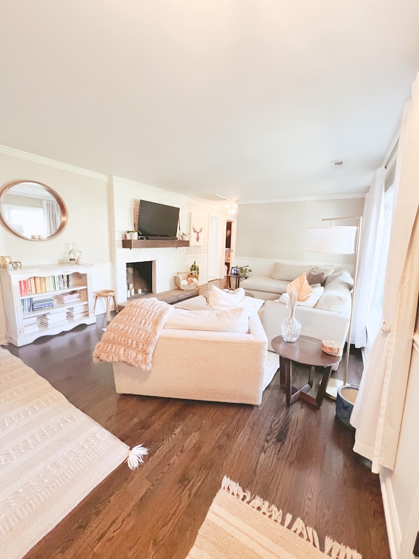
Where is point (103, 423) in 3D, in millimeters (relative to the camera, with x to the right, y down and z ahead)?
(-801, 1092, 1730)

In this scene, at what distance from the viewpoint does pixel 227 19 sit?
3.58 feet

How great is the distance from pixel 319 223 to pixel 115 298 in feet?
15.7

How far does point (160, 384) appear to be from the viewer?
6.29 feet

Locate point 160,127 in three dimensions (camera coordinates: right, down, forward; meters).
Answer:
(-0.47, -1.43, 2.15)

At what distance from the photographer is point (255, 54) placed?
4.24 ft

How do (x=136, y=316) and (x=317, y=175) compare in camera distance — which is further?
(x=317, y=175)

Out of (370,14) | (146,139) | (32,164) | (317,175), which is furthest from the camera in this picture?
(317,175)

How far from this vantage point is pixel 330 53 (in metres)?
1.27

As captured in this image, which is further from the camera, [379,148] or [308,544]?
[379,148]

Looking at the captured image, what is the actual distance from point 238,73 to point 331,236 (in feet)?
4.32

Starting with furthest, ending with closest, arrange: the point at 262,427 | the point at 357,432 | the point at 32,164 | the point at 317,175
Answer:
the point at 317,175, the point at 32,164, the point at 262,427, the point at 357,432

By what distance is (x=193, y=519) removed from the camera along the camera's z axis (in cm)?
114

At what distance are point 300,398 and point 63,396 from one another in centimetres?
209

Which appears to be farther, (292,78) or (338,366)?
(338,366)

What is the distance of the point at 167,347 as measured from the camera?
5.93 ft

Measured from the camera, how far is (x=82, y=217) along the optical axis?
145 inches

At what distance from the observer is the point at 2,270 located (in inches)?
111

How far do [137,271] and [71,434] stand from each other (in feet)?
12.2

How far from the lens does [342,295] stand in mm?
2562

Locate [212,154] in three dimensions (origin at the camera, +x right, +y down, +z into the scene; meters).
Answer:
(0.04, -1.55, 2.84)

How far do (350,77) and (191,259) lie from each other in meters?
5.06

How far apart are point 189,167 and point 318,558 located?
3.78 metres
